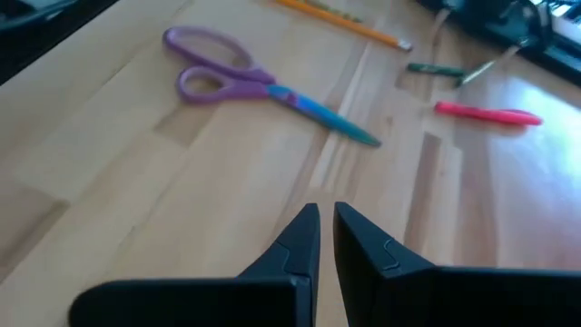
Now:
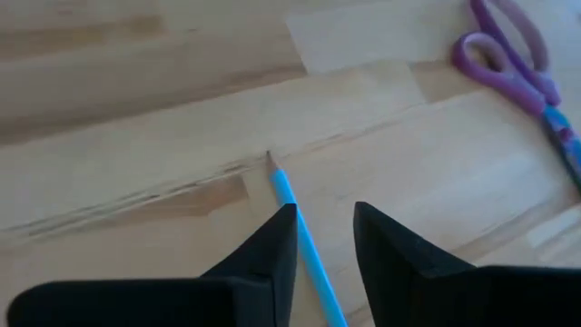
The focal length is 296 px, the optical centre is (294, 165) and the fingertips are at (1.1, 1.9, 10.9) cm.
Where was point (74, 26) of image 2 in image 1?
out of view
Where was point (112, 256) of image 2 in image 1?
out of view
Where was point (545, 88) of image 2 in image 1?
[257, 77]
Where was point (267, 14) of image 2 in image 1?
out of view
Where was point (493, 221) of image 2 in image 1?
[285, 189]
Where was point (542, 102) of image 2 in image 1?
[263, 87]
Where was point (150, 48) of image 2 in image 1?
out of view
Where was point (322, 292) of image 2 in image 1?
out of view
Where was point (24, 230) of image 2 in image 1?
out of view
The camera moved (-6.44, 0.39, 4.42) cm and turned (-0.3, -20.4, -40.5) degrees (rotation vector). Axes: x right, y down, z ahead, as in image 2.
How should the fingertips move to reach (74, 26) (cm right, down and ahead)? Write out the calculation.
In image 1: out of view, so can't triangulate
Estimated depth ≈ 15.0 cm
Right of the camera ≈ -11.3 cm
Down from the camera ≈ -7.1 cm
From the fingertips = (right, down, depth) − fingertips = (-11.3, -7.1, 15.0) − (1.1, 1.9, 10.9) = (-12.4, -9.0, 4.1) cm
Between the fingers? no
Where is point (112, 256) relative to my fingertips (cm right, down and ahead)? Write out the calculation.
In image 1: out of view, so can't triangulate
Estimated depth ≈ 12.4 cm
Right of the camera = (x − centre x) × depth ÷ focal length = (112 − 294) × 12.4 ÷ 296 = -7.6 cm
Down from the camera = (y − centre y) × depth ÷ focal length = (256 − 165) × 12.4 ÷ 296 = 3.8 cm
From the fingertips = (right, down, depth) − fingertips = (-7.6, 3.8, 12.4) − (1.1, 1.9, 10.9) = (-8.7, 1.9, 1.5) cm
Between the fingers? no
